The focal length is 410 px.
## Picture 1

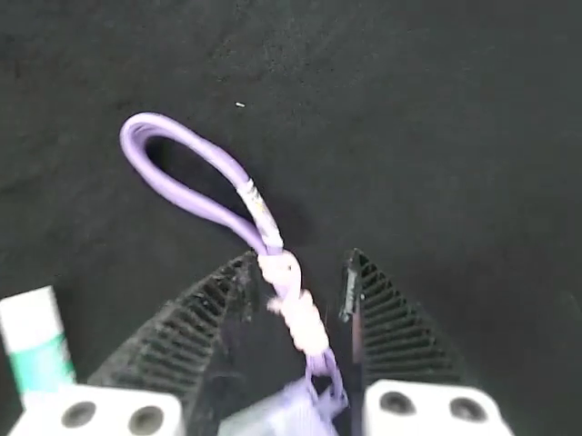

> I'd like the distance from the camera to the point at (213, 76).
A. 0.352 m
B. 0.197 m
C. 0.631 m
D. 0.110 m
B
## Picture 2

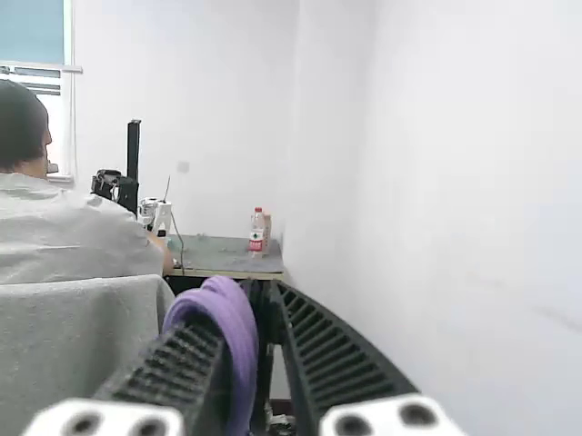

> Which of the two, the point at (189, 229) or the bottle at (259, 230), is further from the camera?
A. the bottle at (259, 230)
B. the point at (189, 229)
B
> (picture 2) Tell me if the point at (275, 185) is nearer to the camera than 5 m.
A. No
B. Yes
B
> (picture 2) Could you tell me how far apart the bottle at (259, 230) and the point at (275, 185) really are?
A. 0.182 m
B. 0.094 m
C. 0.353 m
C
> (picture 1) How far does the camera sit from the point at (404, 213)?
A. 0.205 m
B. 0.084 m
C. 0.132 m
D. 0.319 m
A
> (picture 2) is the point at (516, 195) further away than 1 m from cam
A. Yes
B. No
B
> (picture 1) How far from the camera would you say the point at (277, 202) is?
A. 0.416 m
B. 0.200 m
B
